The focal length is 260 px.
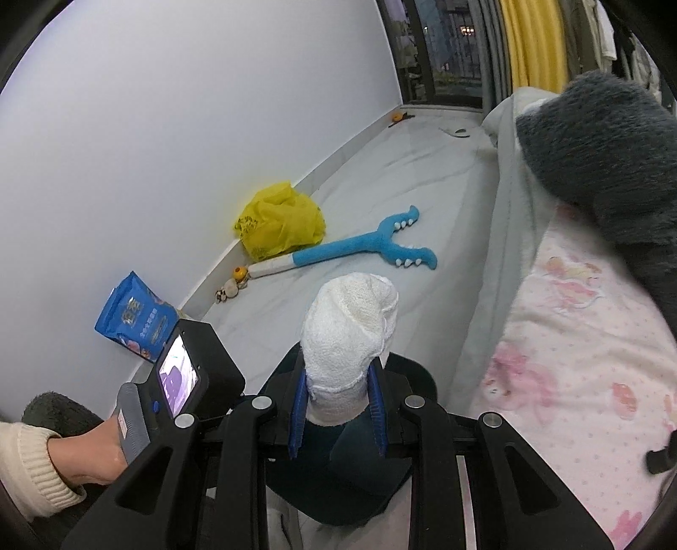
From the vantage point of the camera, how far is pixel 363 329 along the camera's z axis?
0.104 meters

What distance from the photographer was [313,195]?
1.189m

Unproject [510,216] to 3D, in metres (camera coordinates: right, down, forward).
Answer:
(0.229, -0.091, 0.280)

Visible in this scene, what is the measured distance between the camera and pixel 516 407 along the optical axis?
0.364 feet

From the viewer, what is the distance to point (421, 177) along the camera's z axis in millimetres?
1054

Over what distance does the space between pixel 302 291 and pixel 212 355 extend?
26.03 inches

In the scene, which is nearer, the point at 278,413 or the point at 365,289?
the point at 278,413

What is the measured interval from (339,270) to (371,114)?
1.252m

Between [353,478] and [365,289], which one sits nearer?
[365,289]

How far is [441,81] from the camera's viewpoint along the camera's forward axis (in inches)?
59.65

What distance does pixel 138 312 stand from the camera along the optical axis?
59.1cm

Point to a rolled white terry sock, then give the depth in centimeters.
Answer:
(349, 317), 10.7 centimeters

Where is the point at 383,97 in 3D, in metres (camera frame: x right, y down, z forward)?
(0.326, -1.344, 1.483)

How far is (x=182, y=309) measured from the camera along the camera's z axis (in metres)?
0.802

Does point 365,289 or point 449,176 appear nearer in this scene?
point 365,289

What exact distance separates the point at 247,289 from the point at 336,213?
0.464 m

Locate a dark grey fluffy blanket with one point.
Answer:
[601, 143]

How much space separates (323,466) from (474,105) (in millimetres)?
2283

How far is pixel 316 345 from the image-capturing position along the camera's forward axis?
102 mm
